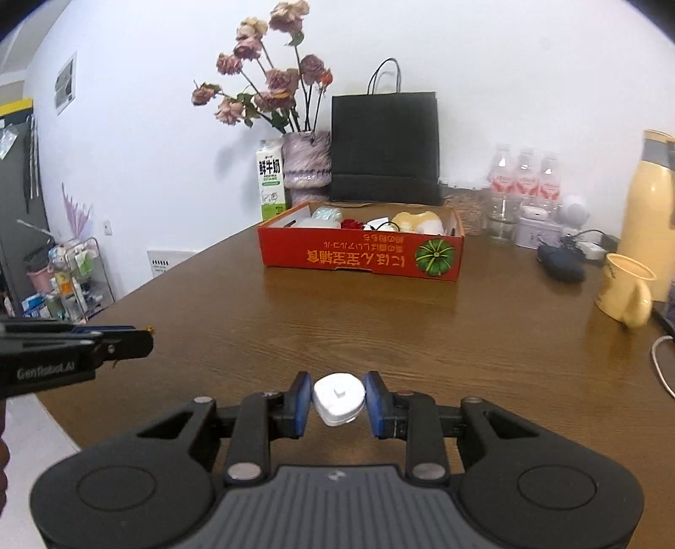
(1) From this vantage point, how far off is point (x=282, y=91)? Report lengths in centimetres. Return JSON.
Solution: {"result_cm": 55.1}
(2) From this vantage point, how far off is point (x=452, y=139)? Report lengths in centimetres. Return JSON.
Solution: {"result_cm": 65.1}
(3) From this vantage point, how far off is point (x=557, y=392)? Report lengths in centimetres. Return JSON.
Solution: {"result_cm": 23.3}
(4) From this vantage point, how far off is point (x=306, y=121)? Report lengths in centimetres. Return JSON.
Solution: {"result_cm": 64.8}
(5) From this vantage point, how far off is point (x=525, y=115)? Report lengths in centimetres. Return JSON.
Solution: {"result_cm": 54.7}
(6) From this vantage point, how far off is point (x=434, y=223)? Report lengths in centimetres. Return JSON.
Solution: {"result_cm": 55.0}
